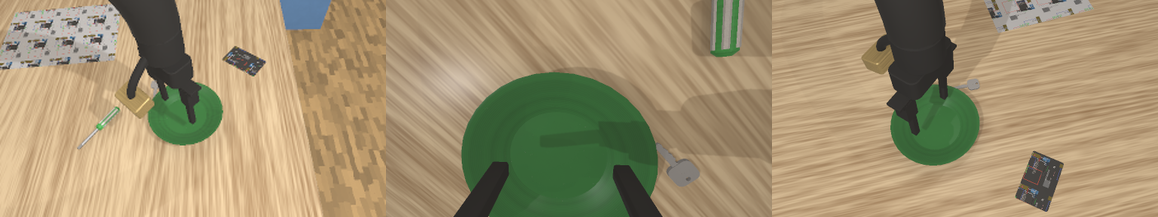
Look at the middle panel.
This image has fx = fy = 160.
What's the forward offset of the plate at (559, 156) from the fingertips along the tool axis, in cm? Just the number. 2.8
